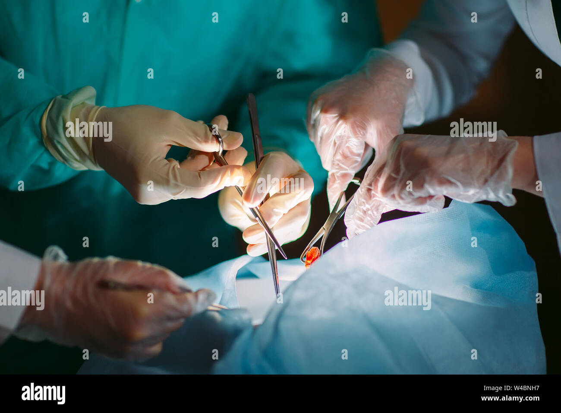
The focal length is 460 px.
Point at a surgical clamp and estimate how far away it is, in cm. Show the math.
Pixel: (329, 222)
Opposite edges: (303, 262), (358, 177)
Span in pixels = sqrt((358 - 303)**2 + (262 - 177)**2) = 101 px
Real span ~ 13.0 cm
Depth = focal length * real span / span in pixels = 460 * 13.0 / 101 = 59.2 cm
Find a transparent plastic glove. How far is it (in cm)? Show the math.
Pixel: (110, 307)
Opposite edges: (26, 309), (211, 302)
Span in pixels = sqrt((211 - 26)**2 + (309 - 302)**2) = 185 px
Real span ~ 17.7 cm
Depth = focal length * real span / span in pixels = 460 * 17.7 / 185 = 44.0 cm
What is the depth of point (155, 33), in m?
0.613
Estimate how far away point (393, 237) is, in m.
0.535
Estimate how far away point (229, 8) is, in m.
0.632
